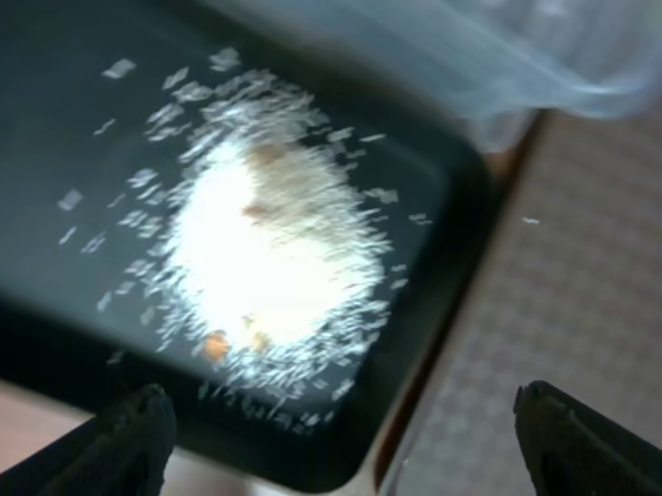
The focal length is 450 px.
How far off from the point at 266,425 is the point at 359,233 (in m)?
0.12

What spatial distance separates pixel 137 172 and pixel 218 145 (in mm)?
42

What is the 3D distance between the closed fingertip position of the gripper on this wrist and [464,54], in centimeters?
13.4

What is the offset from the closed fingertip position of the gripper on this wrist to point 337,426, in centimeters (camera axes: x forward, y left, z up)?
(15.7, -0.2, -6.7)

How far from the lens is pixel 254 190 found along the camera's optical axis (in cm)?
23.0

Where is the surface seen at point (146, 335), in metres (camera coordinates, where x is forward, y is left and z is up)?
(0.235, 0.096, -0.046)

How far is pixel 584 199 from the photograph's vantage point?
0.833ft

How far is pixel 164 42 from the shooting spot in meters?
0.22

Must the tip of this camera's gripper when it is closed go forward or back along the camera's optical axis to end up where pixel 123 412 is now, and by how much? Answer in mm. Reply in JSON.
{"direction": "back", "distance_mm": 18}

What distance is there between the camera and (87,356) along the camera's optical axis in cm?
23.3

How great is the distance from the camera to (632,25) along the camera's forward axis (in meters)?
0.15

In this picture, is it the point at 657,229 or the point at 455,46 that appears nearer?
the point at 455,46

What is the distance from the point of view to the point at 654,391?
27.7cm

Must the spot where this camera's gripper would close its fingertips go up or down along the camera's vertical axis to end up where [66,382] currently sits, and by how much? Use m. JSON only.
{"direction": "down", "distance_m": 0.030}

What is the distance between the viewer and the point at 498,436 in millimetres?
267

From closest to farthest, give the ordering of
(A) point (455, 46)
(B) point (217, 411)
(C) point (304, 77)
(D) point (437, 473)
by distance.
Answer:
1. (A) point (455, 46)
2. (C) point (304, 77)
3. (B) point (217, 411)
4. (D) point (437, 473)

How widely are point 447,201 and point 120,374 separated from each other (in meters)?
0.20

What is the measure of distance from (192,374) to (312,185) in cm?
11.9

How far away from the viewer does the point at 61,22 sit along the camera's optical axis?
0.697ft

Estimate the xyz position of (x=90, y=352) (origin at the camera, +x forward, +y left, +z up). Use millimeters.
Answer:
(233, 124, -54)

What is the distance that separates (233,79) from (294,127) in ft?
0.12

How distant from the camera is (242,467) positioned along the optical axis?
0.21 m

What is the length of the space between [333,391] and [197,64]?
0.612 ft

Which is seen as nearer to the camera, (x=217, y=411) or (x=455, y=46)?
(x=455, y=46)

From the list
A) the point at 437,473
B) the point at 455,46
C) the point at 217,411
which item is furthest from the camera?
the point at 437,473

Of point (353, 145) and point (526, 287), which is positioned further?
point (526, 287)

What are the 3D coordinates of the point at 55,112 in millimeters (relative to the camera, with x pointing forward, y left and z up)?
(217, 132, 65)
